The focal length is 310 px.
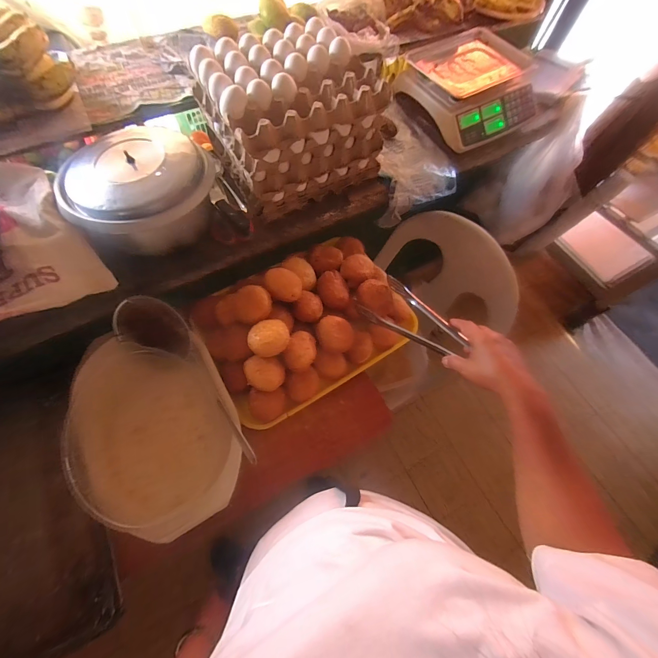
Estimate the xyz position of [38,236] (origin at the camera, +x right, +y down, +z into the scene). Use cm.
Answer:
(-43.7, -13.9, 47.2)

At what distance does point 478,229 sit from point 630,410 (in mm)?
1411

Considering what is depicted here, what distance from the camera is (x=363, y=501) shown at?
39.7 centimetres

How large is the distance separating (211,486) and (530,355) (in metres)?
1.571

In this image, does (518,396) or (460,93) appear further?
(460,93)

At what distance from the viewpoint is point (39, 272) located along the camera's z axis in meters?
0.455

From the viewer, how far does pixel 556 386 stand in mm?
1448

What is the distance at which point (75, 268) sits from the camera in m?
0.489

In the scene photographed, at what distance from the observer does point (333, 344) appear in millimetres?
579

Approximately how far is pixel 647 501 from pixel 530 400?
1384mm

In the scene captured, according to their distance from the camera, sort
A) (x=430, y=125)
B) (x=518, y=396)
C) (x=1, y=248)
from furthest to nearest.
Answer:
(x=430, y=125), (x=1, y=248), (x=518, y=396)

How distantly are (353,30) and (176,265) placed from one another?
2.340ft

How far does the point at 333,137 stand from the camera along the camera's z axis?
0.567 metres

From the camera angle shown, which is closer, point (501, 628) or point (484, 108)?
point (501, 628)

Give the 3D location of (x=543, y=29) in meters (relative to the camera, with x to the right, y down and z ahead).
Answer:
(0.648, -0.904, 0.947)

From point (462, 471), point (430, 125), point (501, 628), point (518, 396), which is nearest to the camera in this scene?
point (501, 628)

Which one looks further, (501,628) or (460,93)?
(460,93)

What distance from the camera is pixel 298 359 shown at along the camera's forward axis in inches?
21.86

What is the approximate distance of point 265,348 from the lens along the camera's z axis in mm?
516

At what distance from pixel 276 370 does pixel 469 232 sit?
52.5cm

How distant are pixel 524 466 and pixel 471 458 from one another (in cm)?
102.8

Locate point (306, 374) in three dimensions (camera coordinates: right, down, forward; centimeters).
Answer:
(-4.1, 8.5, 58.2)

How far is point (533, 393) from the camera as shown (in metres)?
0.384
